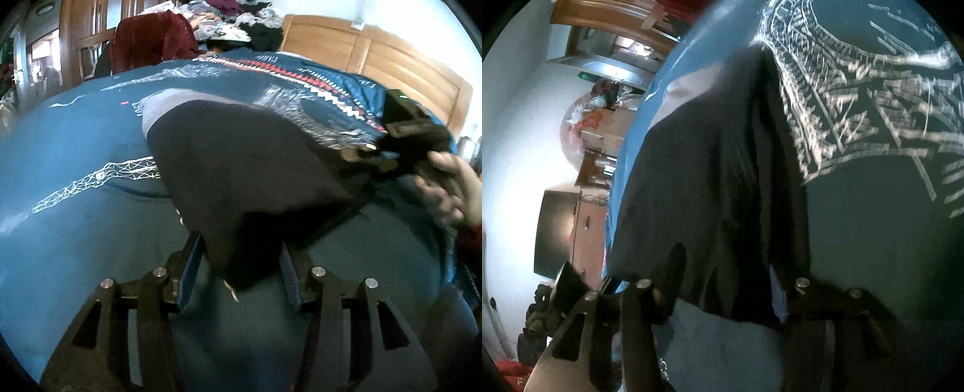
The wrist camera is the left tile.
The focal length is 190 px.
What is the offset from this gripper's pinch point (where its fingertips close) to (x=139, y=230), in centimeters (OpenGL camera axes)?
(-9.8, -0.1, -3.2)

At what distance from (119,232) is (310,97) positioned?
22.70 inches

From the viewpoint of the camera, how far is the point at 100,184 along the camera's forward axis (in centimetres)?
19.1

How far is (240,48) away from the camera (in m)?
1.069

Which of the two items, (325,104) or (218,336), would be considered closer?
(218,336)

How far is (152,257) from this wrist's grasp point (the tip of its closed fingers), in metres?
0.081

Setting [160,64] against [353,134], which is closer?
[353,134]

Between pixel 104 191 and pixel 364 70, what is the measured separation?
4.147 feet

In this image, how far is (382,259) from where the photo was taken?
0.527 ft

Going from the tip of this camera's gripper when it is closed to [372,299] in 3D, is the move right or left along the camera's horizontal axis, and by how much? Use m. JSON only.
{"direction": "right", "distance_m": 0.054}

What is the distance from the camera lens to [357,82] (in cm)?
51.4

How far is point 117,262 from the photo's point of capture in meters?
0.134

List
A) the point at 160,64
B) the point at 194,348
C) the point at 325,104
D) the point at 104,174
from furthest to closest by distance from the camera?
the point at 160,64 → the point at 325,104 → the point at 104,174 → the point at 194,348

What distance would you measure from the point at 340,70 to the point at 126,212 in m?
0.885

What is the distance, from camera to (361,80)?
1.708 ft

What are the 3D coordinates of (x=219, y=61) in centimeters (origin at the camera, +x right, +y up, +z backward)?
(-11.2, 76.9, -87.6)

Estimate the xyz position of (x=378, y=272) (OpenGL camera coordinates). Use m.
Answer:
(0.157, -0.088, -0.150)

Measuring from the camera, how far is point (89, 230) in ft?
0.484

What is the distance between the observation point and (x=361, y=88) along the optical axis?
501 millimetres

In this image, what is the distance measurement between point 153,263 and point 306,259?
127 millimetres

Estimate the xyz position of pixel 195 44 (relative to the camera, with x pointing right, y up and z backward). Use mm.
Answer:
(-321, 1135, -1049)

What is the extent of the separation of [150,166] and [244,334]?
0.702 ft

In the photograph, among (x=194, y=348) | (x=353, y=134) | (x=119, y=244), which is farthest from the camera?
(x=353, y=134)

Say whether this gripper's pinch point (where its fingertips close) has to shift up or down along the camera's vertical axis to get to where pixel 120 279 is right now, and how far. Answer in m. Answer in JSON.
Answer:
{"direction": "down", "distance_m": 0.039}

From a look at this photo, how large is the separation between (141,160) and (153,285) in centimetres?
20.7

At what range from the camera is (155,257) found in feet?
0.485

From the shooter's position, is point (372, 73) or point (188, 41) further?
point (188, 41)
